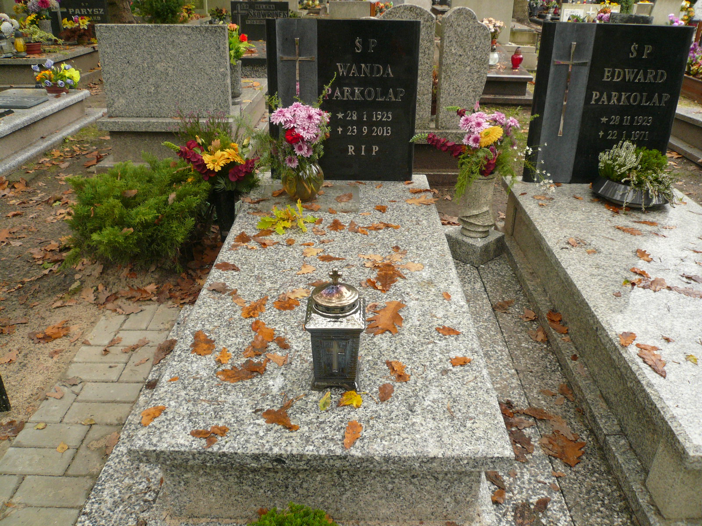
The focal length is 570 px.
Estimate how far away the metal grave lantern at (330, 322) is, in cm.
145.6
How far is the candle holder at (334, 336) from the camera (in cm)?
145.6
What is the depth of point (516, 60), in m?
5.924
